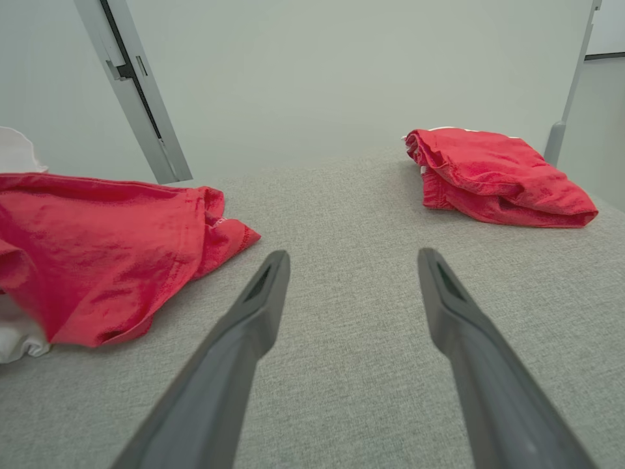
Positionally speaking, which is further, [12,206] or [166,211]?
[166,211]

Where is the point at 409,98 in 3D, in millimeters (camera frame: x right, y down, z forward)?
(221, -311, 715)

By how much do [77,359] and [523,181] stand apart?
348 millimetres

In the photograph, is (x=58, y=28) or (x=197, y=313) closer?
(x=197, y=313)

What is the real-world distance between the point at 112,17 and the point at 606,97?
2989 millimetres

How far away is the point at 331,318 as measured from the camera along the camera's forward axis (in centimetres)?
21.6

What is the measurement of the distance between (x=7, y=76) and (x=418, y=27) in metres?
0.794

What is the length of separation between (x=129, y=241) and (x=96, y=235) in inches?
0.82

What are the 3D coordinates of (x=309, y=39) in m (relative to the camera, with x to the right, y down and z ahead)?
(-0.006, -0.386, 0.631)

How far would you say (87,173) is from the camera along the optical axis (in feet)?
2.377

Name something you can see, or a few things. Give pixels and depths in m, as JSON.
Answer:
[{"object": "garment", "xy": [74, 260], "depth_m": 0.218}]

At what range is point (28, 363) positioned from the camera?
0.723 ft

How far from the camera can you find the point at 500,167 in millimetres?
272

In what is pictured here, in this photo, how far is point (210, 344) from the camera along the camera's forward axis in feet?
0.243

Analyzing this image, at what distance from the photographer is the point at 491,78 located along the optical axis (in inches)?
27.93

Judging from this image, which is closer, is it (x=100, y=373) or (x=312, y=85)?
(x=100, y=373)

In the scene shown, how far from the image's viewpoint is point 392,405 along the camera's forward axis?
0.168 metres

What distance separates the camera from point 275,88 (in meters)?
0.675
